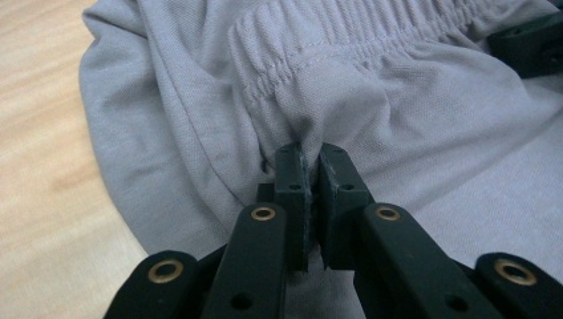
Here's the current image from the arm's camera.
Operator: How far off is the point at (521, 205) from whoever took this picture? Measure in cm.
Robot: 9.7 centimeters.
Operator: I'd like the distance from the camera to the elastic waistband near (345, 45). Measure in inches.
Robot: 5.0 inches.
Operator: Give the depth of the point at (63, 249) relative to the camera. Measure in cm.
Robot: 10.9 centimeters.
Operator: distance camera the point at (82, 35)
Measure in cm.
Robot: 16.4 centimeters.
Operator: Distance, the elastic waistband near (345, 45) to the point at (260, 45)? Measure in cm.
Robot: 4.1 centimeters.
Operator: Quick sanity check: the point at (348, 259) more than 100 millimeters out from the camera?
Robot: Nope.
